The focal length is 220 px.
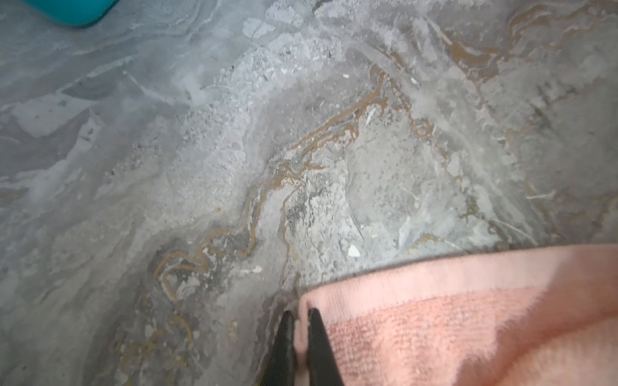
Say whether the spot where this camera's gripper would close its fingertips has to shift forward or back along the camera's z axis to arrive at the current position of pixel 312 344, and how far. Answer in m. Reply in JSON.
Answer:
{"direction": "back", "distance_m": 0.022}

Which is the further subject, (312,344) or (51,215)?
(51,215)

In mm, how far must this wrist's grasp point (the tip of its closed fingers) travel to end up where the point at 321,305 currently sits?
12

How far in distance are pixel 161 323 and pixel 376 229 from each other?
108mm

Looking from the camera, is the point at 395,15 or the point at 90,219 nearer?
the point at 90,219

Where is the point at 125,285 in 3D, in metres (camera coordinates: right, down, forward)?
(-0.081, 0.037, 0.098)

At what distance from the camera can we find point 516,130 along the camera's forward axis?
0.12 m

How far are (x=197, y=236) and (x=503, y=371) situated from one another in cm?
15.1

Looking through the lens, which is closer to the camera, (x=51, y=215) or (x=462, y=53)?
(x=51, y=215)

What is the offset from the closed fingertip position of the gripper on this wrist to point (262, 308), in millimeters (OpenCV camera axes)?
(-18, -3, 6)

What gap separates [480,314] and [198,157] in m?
0.15

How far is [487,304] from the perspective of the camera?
0.336 feet

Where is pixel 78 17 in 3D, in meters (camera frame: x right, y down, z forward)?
(-0.108, -0.082, 0.104)

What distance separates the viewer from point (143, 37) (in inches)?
4.48

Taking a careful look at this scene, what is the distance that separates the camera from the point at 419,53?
121mm

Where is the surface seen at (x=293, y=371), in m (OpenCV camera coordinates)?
(-0.003, 0.047, 0.063)

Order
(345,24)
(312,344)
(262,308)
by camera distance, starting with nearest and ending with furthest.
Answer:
1. (312,344)
2. (262,308)
3. (345,24)

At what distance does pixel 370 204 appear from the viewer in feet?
0.36

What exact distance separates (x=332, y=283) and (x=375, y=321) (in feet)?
0.08

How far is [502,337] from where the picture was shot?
100 millimetres

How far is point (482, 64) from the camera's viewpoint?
12.2cm

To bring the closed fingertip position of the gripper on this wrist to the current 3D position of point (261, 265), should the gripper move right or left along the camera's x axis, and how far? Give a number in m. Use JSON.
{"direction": "left", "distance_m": 0.019}

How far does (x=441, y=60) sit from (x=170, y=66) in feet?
0.48

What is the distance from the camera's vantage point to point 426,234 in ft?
0.35

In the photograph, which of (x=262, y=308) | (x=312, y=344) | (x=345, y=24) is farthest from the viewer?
(x=345, y=24)

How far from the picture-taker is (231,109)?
11.1 cm
